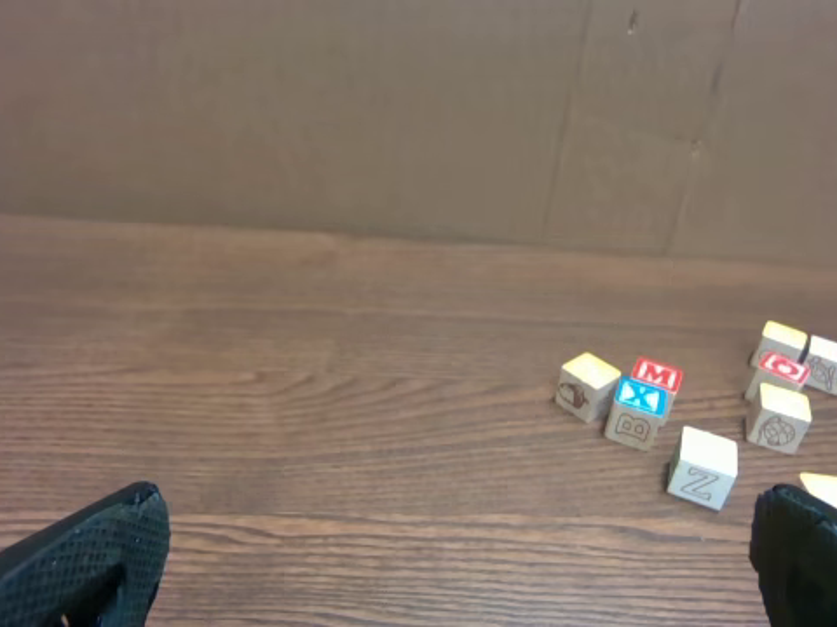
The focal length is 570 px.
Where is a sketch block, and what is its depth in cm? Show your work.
Location: (705, 458)
Opposite edges: (693, 500), (715, 436)
Apparent span = sqrt((715 - 693)^2 + (500 - 436)^2) = 68 px
Physical span: about 3.9 cm
Distance = focal length * physical span / apparent span = 570 * 3.9 / 68 = 32.7 cm
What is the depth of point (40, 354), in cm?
39.0
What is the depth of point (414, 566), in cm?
27.6
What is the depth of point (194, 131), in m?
0.57
